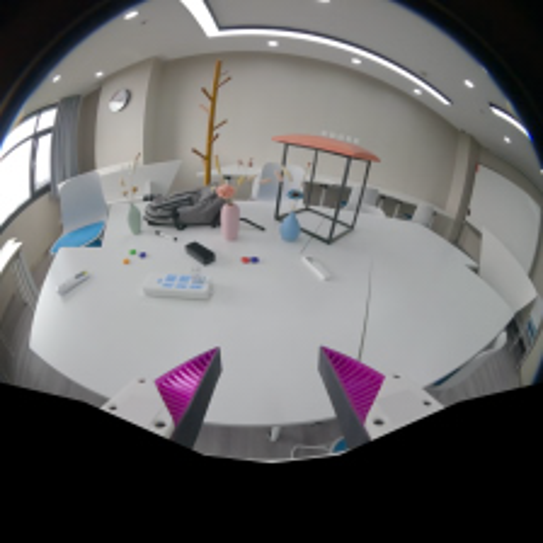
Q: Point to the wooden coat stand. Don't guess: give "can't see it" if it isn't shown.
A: 214,110
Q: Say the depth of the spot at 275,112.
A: 228 cm
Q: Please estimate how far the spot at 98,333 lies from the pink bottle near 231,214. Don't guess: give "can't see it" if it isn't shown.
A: 66 cm
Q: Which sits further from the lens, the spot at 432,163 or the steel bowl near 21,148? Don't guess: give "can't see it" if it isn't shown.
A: can't see it
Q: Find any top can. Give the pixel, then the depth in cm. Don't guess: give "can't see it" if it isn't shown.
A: can't see it
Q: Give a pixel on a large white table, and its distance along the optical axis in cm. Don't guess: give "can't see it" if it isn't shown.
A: 292,316, 58 cm
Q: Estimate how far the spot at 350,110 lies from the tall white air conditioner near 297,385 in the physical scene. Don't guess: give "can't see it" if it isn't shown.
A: can't see it
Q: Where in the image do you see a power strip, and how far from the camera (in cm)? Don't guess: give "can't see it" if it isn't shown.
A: 178,287, 57 cm
